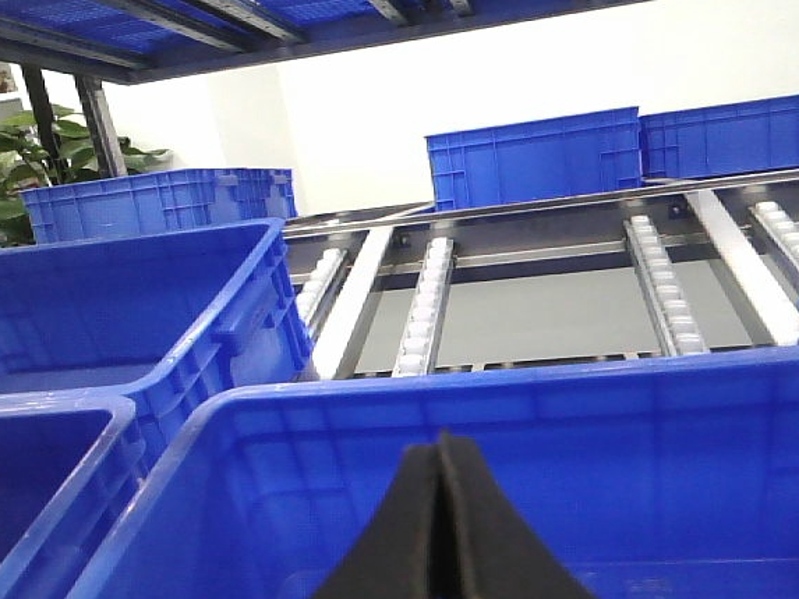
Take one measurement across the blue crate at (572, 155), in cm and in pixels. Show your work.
Real span ≈ 42.4 cm
Edge pixels: (432, 174), (638, 146)
Apparent span = √((638 - 432)² + (174 - 146)²) = 208 px
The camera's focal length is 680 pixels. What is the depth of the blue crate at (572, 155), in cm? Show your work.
Depth = focal length × real span / apparent span = 680 × 42.4 / 208 = 138.6 cm
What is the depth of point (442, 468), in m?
0.101
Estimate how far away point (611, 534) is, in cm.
46.5
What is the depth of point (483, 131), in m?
1.431
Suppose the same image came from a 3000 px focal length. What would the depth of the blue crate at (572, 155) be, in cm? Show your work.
Depth = focal length × real span / apparent span = 3000 × 42.4 / 208 = 611.5 cm
